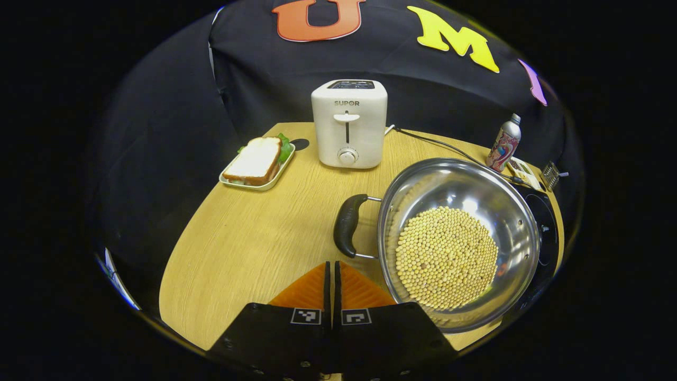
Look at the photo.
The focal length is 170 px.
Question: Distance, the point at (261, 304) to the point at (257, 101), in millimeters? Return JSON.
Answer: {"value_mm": 636}

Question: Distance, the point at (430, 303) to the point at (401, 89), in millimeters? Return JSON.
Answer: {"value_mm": 586}

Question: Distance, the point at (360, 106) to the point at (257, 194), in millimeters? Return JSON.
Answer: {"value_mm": 229}

